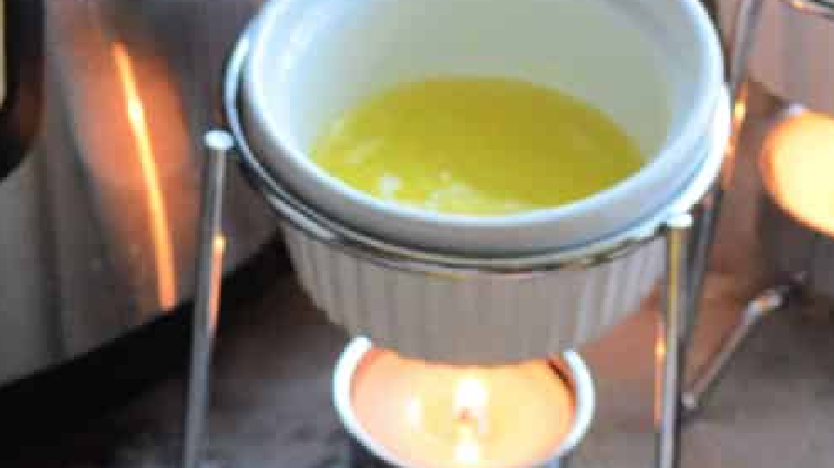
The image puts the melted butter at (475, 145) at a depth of 80.3cm.
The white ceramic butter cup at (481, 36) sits 81.1cm from the camera.
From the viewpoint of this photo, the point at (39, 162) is 80.1cm away.
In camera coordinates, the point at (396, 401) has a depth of 86.0cm.
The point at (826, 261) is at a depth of 89.1cm.
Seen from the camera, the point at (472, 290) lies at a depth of 76.5cm.
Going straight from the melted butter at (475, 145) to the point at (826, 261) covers 11.2cm.
